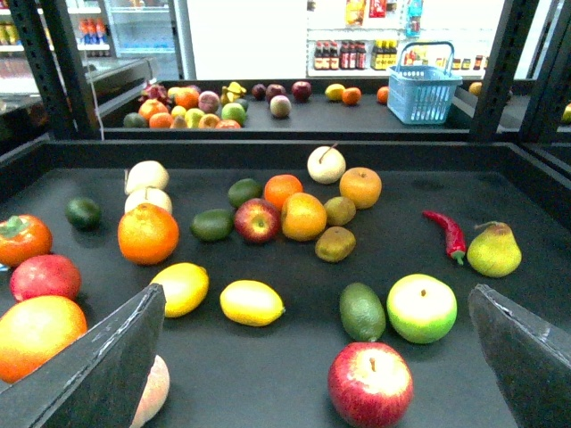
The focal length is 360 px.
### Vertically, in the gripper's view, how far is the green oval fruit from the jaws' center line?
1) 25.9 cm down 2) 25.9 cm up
1) 25.9 cm down

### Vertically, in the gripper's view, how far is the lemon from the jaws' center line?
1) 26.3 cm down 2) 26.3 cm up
1) 26.3 cm down

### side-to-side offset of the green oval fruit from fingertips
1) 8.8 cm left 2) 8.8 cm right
2) 8.8 cm right

